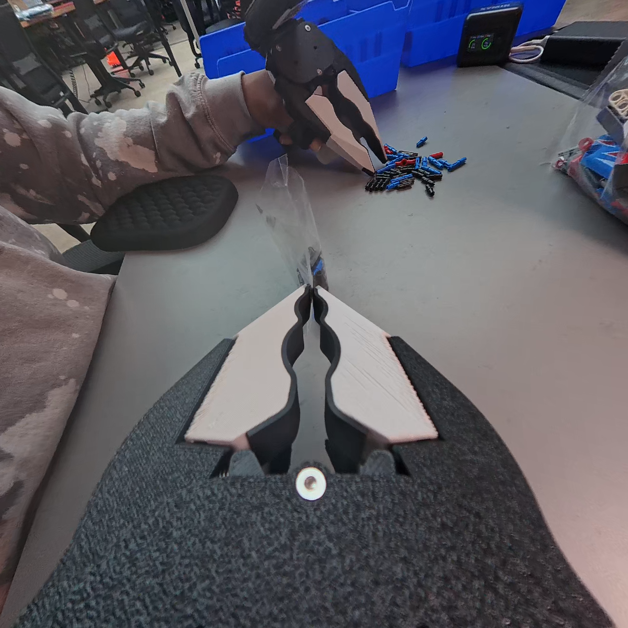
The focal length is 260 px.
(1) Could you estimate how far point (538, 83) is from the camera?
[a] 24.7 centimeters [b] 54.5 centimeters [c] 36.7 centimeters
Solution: c
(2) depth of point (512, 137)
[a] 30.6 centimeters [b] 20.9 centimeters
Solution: a
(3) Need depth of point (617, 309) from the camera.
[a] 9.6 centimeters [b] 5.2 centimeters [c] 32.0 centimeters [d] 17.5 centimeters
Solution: d
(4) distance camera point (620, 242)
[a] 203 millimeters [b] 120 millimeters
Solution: a
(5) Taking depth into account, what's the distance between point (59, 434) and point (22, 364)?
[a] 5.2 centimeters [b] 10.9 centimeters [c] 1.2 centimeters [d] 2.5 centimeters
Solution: a
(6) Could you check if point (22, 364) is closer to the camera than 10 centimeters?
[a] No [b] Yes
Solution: a
